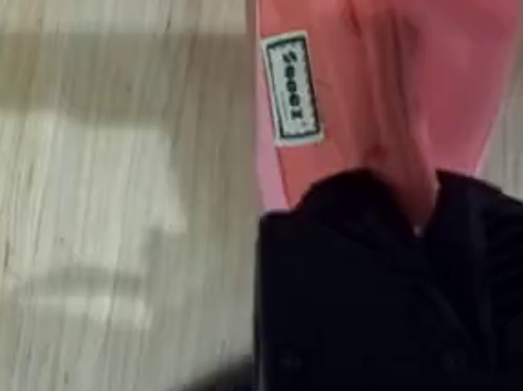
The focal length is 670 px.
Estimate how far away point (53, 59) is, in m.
0.248
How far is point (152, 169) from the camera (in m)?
0.251
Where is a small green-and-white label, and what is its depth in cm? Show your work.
Pixel: (289, 88)
Edge pixels: (283, 33), (299, 143)
Span in pixels = sqrt((299 - 283)^2 + (143 - 33)^2) = 111 px
Actual span: about 3.4 cm
Distance from the camera = focal length * actual span / span in pixels = 670 * 3.4 / 111 = 20.5 cm
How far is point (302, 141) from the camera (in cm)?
19.6
